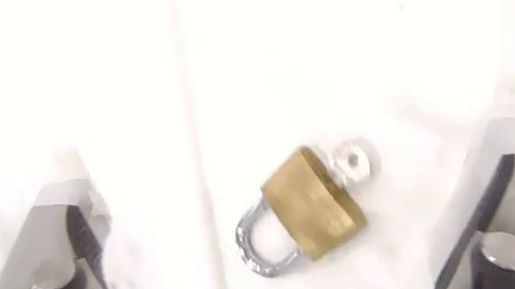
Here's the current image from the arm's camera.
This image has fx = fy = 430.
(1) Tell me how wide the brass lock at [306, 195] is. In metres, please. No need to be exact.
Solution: Roughly 0.04 m.
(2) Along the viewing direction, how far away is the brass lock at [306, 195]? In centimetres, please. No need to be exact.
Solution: I'd estimate 19 cm.
